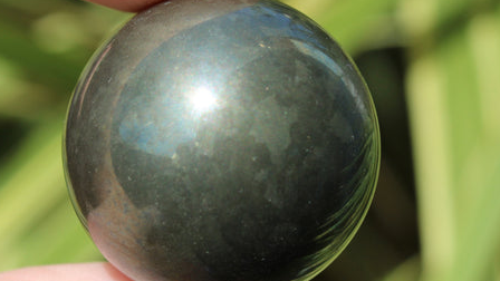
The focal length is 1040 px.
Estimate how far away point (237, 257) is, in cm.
12.5
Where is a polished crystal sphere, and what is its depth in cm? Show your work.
Position in the image: (221, 148)
Opposite edges: (65, 153), (377, 144)
Size in the image = √((377 − 65)² + (153 − 144)²) = 312 px
Real size ≈ 3.8 cm
Distance = focal length × real size ÷ size in the image = 1040 × 3.8 ÷ 312 = 12.7 cm
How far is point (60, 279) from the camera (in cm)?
14.5
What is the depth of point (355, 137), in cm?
12.8
